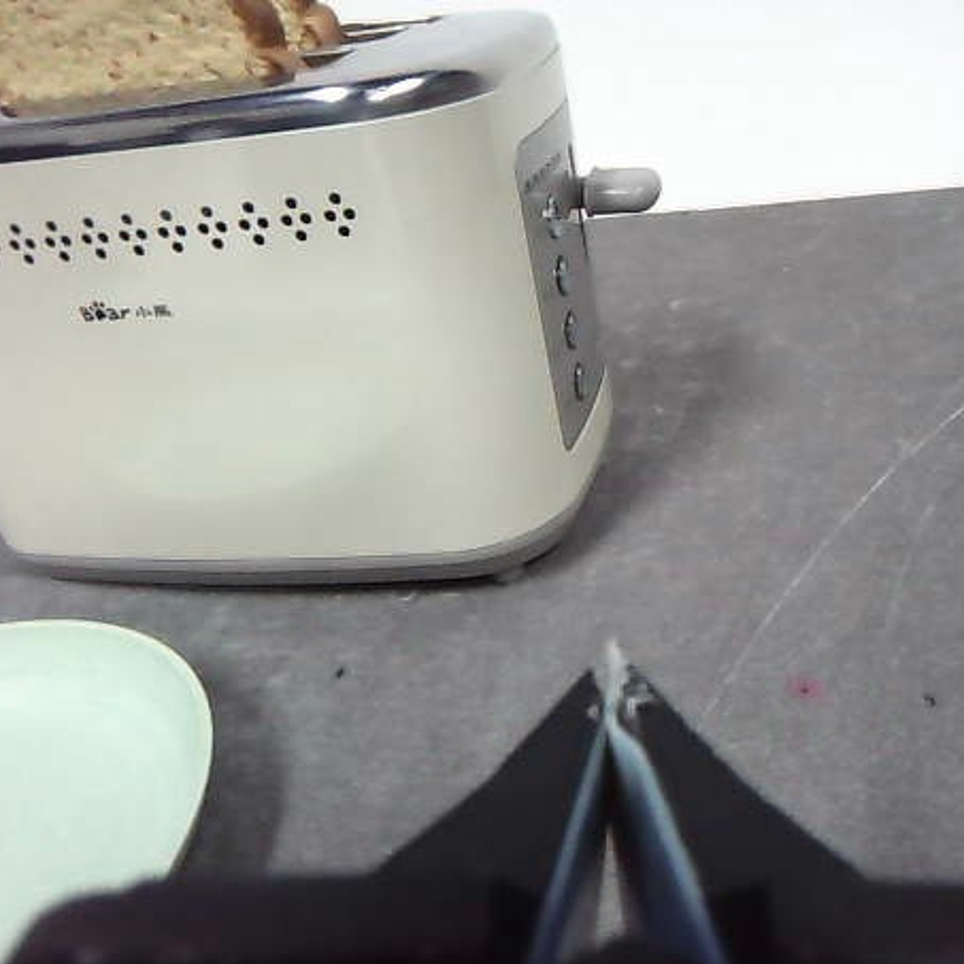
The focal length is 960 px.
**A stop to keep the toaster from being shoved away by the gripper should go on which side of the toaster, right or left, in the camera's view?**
left

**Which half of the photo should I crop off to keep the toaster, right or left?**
right

